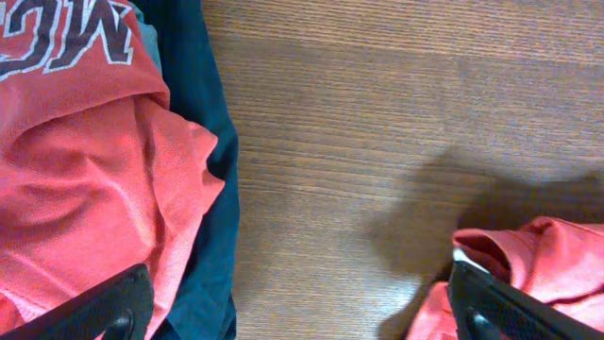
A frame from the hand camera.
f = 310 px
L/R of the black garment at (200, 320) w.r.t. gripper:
left
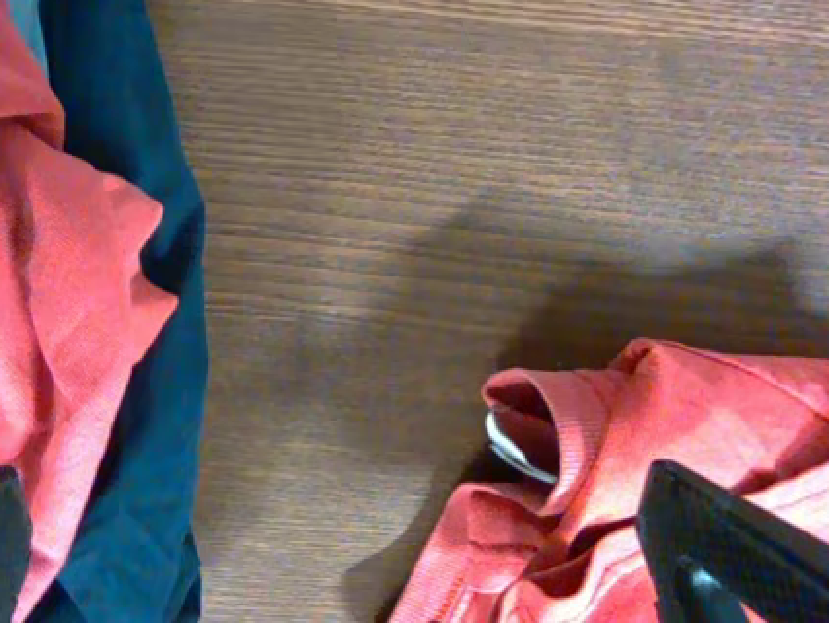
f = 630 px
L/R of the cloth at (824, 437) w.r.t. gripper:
right
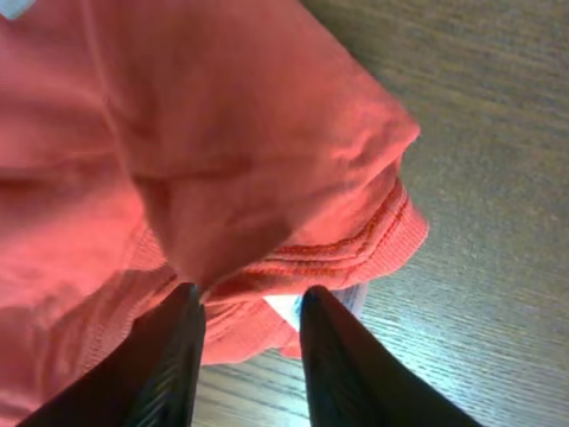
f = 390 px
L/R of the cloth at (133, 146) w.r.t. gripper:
left
